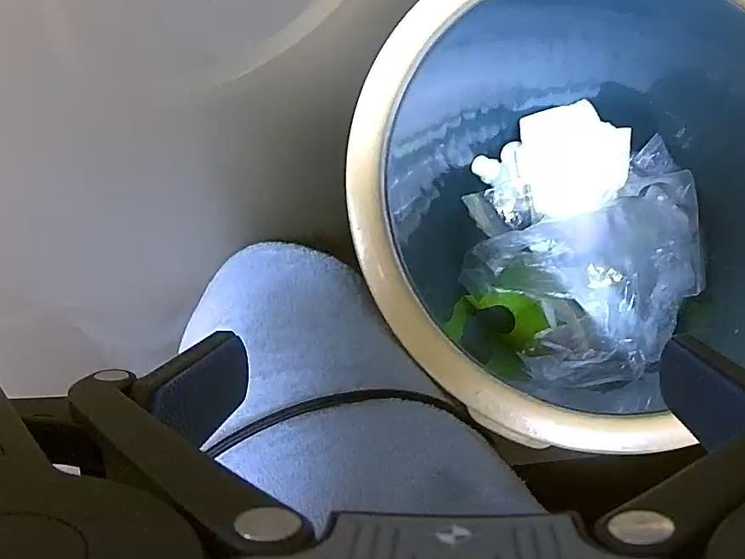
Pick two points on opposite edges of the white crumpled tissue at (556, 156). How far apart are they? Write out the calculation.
Real size: about 9.3 cm
Opposite edges: (523, 117), (599, 207)
Size in pixels = sqrt((599 - 523)^2 + (207 - 117)^2) = 118 px
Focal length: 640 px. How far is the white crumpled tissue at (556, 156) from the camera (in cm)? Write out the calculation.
Depth = focal length * real size / size in pixels = 640 * 9.3 / 118 = 50.4 cm
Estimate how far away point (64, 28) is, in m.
0.164
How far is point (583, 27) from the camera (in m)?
0.404
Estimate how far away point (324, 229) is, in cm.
41.2
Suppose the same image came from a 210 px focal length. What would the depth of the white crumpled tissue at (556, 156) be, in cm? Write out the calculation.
Depth = focal length * real size / size in pixels = 210 * 9.3 / 118 = 16.6 cm
